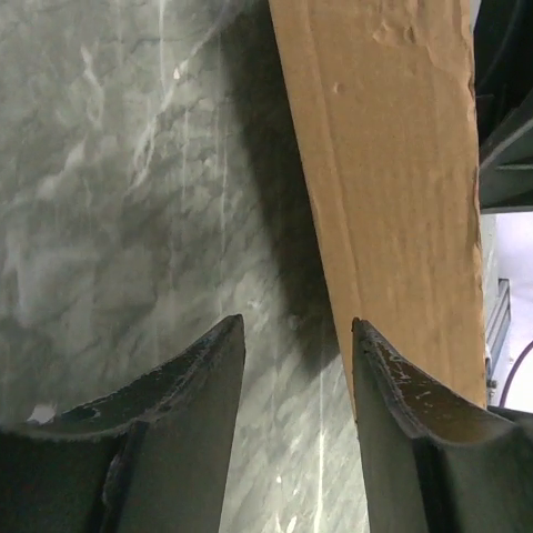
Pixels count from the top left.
Operator: Determine whether the box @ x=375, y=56 is positioned to the right of the gripper in the frame.
Robot: yep
Operator: Can you tell how far the box is from the camera (cm)?
Robot: Looks like 15 cm.
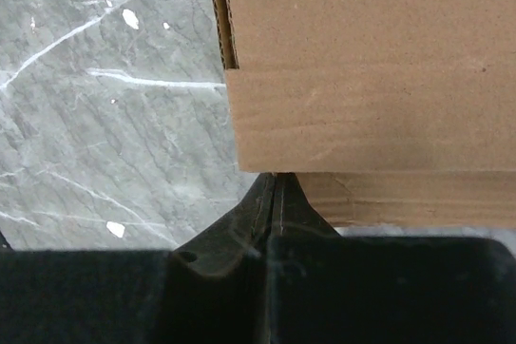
Operator: Determine whether the box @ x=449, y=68 is positioned to the right of the gripper in the frame.
Robot: yep
Operator: Can you tell how far the box is from the camera (cm)?
Robot: Looks like 10 cm.
